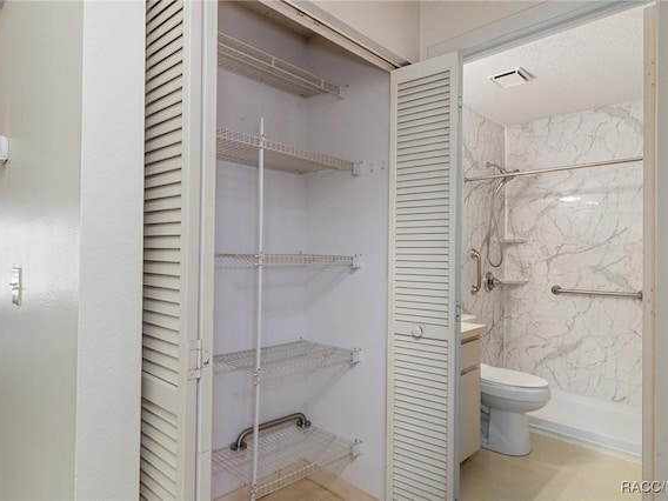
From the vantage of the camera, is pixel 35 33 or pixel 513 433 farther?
pixel 513 433

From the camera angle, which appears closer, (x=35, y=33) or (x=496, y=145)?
(x=35, y=33)

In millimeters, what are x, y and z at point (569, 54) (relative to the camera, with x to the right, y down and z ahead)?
(1353, -1124, 2357)

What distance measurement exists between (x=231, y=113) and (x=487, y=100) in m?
1.99

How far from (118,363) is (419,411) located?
1.31 meters

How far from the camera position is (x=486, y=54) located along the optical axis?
1.73 metres

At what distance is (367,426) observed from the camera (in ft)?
6.66

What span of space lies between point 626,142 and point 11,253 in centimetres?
383

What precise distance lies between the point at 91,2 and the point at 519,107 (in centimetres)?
308

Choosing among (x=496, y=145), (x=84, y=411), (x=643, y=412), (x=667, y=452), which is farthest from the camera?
(x=496, y=145)

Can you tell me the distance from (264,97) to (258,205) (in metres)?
0.58

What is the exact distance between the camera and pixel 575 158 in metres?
3.34

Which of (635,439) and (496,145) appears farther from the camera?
(496,145)

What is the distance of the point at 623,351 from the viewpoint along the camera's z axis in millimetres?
3136

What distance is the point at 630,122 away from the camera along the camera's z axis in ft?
10.1

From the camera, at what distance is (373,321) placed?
6.67 ft

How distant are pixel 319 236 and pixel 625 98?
2579 mm

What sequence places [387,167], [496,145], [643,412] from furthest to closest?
1. [496,145]
2. [387,167]
3. [643,412]

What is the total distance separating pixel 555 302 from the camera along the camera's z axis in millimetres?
3452

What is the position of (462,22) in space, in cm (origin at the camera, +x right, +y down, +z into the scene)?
(55, -97, 175)

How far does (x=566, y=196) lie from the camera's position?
3380 mm

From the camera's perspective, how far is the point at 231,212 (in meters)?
2.01

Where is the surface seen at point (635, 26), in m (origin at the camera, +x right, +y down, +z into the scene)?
(1.52, -1.13, 2.08)
